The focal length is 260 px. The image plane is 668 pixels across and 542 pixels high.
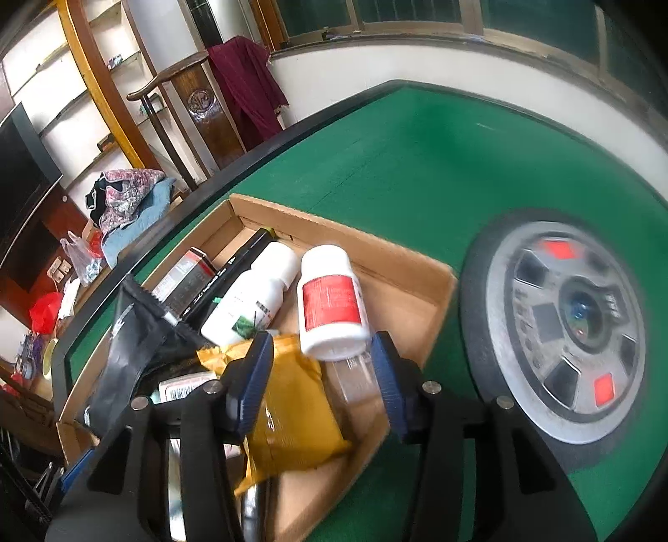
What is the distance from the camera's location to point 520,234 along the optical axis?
16.6 cm

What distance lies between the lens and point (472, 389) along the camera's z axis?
118 mm

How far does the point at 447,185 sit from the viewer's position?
0.219m

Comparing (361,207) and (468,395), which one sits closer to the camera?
(468,395)

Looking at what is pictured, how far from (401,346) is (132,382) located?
158mm

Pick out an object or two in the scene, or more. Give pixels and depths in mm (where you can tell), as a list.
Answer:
- shallow brown cardboard box (401,267): 146 mm
- round grey metal disc (564,334)

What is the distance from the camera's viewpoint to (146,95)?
1.871 feet

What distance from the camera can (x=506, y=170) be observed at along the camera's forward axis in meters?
0.216

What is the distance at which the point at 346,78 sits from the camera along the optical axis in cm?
113.4

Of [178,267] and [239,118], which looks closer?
[178,267]

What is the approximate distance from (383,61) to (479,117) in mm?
1016

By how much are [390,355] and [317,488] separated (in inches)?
3.57

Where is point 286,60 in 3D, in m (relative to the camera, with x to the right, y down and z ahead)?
(-0.220, -1.369, 1.234)

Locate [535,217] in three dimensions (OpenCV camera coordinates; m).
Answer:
(0.197, -0.051, 0.172)

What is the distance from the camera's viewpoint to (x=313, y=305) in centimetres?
11.8

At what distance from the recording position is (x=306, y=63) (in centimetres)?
118.6

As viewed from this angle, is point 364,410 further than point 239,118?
No

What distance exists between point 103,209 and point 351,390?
5.192 ft
